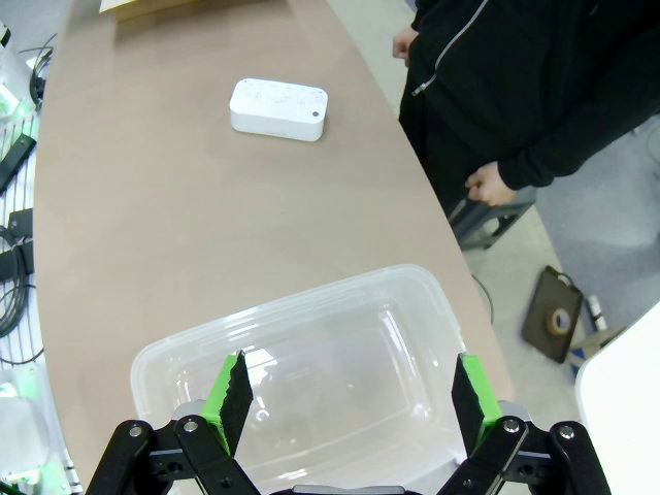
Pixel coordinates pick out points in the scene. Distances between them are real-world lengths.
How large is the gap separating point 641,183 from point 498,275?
5.409ft

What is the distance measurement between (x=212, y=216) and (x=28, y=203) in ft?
1.581

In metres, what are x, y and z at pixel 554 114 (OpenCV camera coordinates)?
(0.347, -0.217, 0.480)

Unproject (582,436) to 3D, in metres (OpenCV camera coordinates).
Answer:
(0.067, 0.049, 0.076)

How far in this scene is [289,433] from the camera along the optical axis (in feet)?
1.339

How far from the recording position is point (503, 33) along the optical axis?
1.460 ft

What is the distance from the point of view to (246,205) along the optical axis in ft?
1.609

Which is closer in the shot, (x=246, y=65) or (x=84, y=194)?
(x=84, y=194)

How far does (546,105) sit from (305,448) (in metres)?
0.590

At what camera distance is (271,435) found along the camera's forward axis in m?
0.404

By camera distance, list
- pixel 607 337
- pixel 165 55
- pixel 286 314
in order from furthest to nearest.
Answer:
pixel 607 337
pixel 165 55
pixel 286 314

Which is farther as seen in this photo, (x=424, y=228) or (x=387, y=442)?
(x=424, y=228)

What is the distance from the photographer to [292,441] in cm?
40.5

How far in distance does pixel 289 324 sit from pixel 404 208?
23.1 cm

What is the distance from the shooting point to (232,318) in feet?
1.166

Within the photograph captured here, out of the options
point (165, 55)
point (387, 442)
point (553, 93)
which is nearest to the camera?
point (387, 442)

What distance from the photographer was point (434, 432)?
422mm

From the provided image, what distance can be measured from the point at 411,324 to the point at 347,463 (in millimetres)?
192

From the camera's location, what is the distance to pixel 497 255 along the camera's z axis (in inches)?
60.93

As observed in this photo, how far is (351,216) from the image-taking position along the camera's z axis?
1.659 feet

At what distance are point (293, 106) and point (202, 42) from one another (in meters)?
0.269

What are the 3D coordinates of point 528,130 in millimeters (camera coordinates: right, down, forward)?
(324, -205, 532)

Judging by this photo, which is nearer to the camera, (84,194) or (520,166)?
(84,194)
